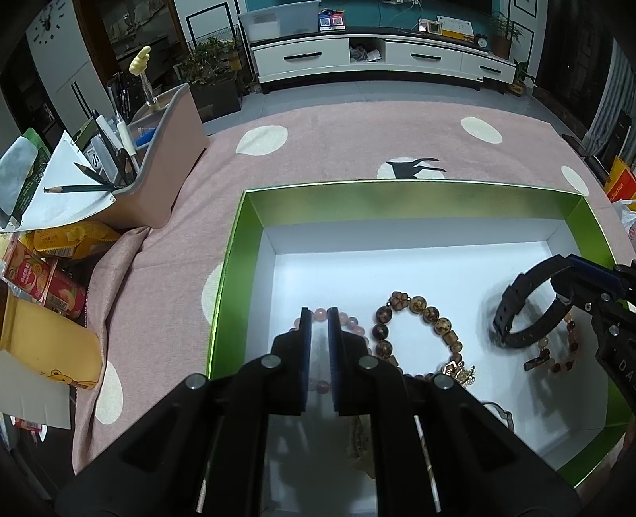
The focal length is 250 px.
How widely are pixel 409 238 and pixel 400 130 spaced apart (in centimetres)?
18.4

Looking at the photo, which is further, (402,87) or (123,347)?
(402,87)

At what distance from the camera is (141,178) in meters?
0.187

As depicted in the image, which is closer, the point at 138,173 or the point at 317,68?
the point at 138,173

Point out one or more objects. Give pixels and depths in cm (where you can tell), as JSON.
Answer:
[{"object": "watch strap", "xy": [525, 318]}, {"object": "pink cloth", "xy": [318, 151], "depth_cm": 26.6}, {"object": "pink bead bracelet", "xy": [352, 322]}, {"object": "green box", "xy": [233, 286], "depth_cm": 11.5}, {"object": "brown bead bracelet", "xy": [421, 310]}, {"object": "pink organizer", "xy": [167, 159], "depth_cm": 22.6}]

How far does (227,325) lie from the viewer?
10.5 cm

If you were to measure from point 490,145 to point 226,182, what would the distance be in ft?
1.160

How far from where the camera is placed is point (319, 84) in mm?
1385

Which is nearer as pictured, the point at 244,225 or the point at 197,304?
the point at 244,225

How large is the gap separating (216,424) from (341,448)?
0.101 m

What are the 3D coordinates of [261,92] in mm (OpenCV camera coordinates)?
(-391, -1115, 1415)

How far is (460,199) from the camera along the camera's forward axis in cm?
13.5

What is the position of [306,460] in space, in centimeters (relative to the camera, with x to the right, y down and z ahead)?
(-0.7, 13.4, 11.4)

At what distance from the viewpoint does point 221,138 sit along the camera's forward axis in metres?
0.311

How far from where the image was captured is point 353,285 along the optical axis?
175 mm

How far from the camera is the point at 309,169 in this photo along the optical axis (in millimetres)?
251

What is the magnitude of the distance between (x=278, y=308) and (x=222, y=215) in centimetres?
11.7

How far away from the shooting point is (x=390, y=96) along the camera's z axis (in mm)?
1233
